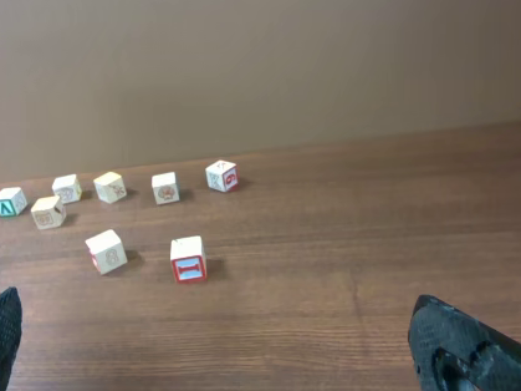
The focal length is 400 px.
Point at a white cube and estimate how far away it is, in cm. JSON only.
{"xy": [105, 245], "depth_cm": 41.0}
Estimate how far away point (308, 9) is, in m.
0.542
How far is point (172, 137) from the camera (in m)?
0.636
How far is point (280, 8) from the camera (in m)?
0.543
